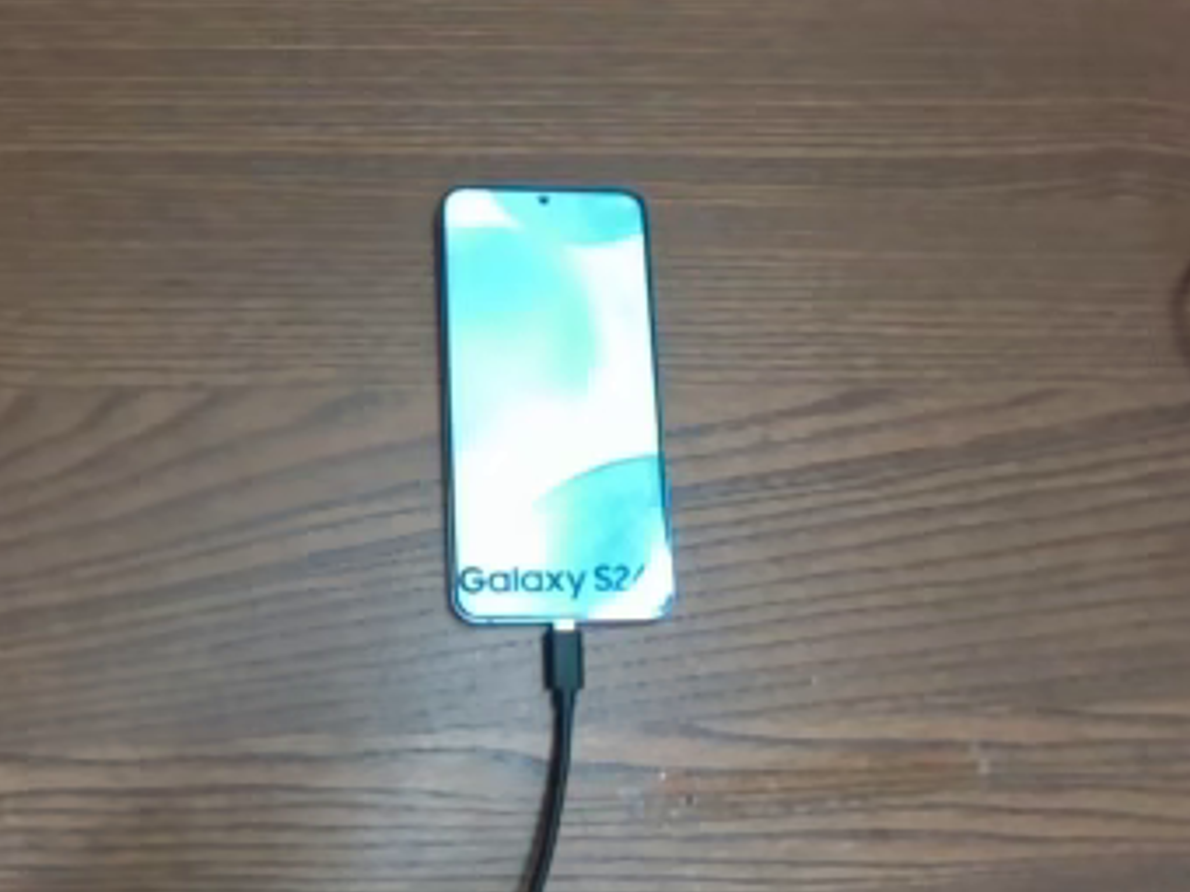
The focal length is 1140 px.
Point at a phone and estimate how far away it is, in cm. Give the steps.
Pixel: (558, 494)
Edge pixels: (550, 191), (562, 621)
Span in the image = sqrt((562 - 550)**2 + (621 - 191)**2) = 430 px
True span ~ 15.7 cm
Depth = focal length * true span / span in the image = 1140 * 15.7 / 430 = 41.6 cm
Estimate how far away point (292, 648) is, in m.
0.375
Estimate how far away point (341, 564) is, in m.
0.383
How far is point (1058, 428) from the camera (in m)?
0.425
